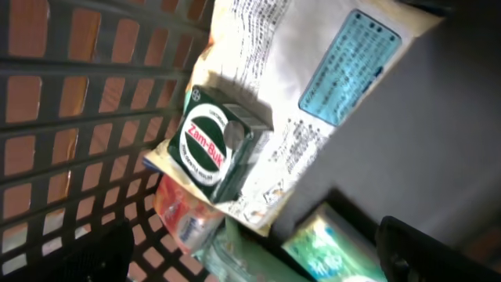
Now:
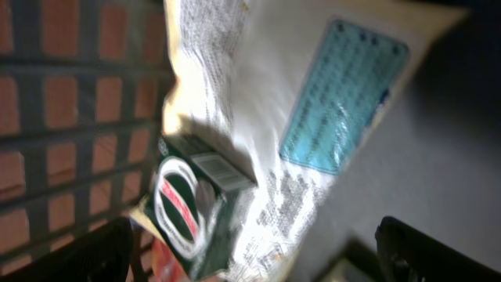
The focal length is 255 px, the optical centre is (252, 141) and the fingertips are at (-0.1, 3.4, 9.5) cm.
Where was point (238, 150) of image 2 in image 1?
[260, 101]
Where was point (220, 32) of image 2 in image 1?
[267, 4]
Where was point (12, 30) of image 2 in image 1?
out of view
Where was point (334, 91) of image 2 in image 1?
[345, 62]
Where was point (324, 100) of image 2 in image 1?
[337, 68]
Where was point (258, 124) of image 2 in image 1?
[285, 80]
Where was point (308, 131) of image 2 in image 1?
[322, 90]
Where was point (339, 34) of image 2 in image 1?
[356, 21]
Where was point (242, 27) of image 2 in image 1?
[285, 3]
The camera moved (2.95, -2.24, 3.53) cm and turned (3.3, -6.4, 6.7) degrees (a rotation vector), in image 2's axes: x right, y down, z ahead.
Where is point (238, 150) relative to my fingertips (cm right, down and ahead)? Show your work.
In image 1: (260, 101)
Lens distortion: small
With the camera's turn undone = (260, 101) rotated by (-3.3, 6.4, -6.7) degrees = (285, 113)
Parallax in x = 285 - 238 = 47 px
Pixels from centre = 285 - 252 = 33 px
Depth = (focal length × move right - pixels from centre × move ahead) / parallax = (255 × 2.95 - 33 × 3.53) / 47 = (752.25 - 116.49) / 47 = 635.76 / 47 = 13.5 cm
Right of the camera = (x - centre x) × depth / focal length = (238 - 252) × 13.5 / 255 = -0.7 cm
Down from the camera = (y - centre y) × depth / focal length = (150 - 141) × 13.5 / 255 = 0.5 cm
Offset = (right, down, depth) - fingertips = (-0.7, 0.5, 13.5) - (-0.1, 3.4, 9.5) = (-0.6, -2.9, 4.0) cm
If I closed now, would that point be between the fingertips? no
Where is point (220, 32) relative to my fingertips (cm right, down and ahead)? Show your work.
In image 1: (267, 4)
Lens distortion: small
With the camera's turn undone = (267, 4) rotated by (-3.3, 6.4, -6.7) degrees = (280, 19)
Parallax in x = 280 - 220 = 60 px
Pixels from centre = 280 - 252 = 28 px
Depth = (focal length × move right - pixels from centre × move ahead) / parallax = (255 × 2.95 - 28 × 3.53) / 60 = (752.25 - 98.84) / 60 = 653.41 / 60 = 10.9 cm
Right of the camera = (x - centre x) × depth / focal length = (220 - 252) × 10.9 / 255 = -1.4 cm
Down from the camera = (y - centre y) × depth / focal length = (32 - 141) × 10.9 / 255 = -4.7 cm
Offset = (right, down, depth) - fingertips = (-1.4, -4.7, 10.9) - (-0.1, 3.4, 9.5) = (-1.3, -8.1, 1.4) cm
If I closed now, would that point be between the fingertips? no
